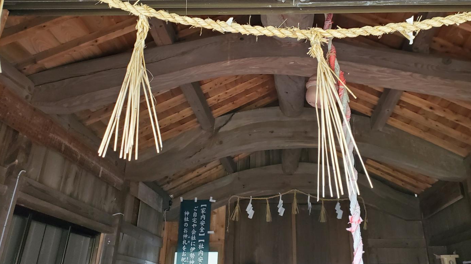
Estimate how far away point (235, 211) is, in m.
5.32
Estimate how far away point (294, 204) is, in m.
5.40
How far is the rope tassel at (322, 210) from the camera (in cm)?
537.1
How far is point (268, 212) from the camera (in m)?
5.39
